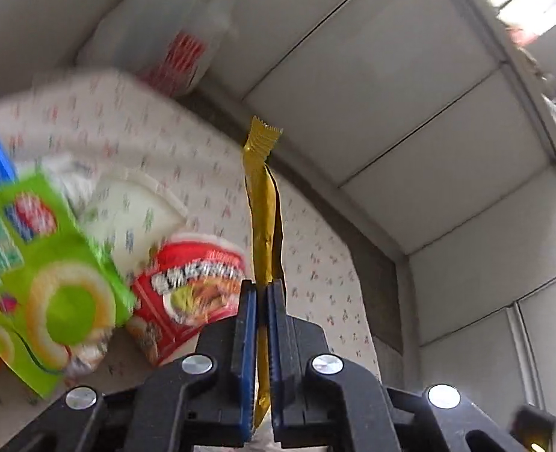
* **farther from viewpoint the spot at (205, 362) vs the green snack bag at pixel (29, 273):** the green snack bag at pixel (29, 273)
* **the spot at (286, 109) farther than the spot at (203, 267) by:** 71 cm
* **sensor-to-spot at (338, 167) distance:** 110 cm
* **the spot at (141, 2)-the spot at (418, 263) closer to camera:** the spot at (141, 2)
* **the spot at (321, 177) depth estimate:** 113 cm
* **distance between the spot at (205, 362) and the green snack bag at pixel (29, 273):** 17 cm
